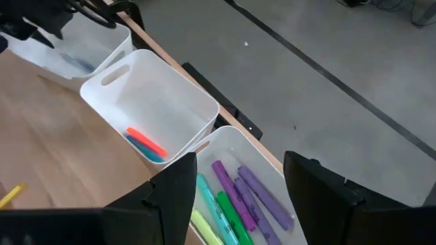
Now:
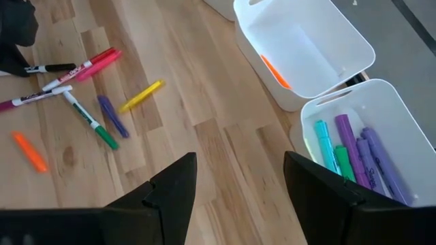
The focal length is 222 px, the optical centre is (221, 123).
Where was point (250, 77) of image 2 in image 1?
[124, 150]
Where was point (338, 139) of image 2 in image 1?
[220, 185]
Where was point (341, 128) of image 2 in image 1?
[218, 174]
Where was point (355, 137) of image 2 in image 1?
[233, 178]
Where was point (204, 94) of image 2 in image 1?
[77, 182]
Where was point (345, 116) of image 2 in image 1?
[219, 161]
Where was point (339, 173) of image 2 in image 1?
[225, 219]
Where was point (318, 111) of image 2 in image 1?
hidden
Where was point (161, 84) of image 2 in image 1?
[22, 187]
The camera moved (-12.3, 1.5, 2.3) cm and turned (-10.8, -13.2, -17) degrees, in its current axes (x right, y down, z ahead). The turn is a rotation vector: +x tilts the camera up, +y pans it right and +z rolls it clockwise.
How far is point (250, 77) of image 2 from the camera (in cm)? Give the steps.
Match in image 1: (124, 150)
Lens distortion: small
Corrected for the turn = (124, 150) rotated by (10.8, 13.2, 17) degrees = (182, 88)
Shift in x = 182 − 250 = -68 px
Pixels from centre = 182 − 221 = -39 px
Depth = (focal length × move right − pixels from centre × move ahead) / shift = (222 × (-12.3) − (-39) × 2.3) / (-68) = (-2730.6 − (-89.7)) / (-68) = -2640.9 / (-68) = 38.8 cm
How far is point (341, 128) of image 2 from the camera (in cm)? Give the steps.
Match in image 1: (218, 174)
Lens distortion: small
Corrected for the turn = (218, 174) rotated by (10.8, 13.2, 17) degrees = (260, 137)
Shift in x = 260 − 341 = -81 px
Pixels from centre = 260 − 221 = 39 px
Depth = (focal length × move right − pixels from centre × move ahead) / shift = (222 × (-12.3) − 39 × 2.3) / (-81) = (-2730.6 − 89.7) / (-81) = -2820.3 / (-81) = 34.8 cm
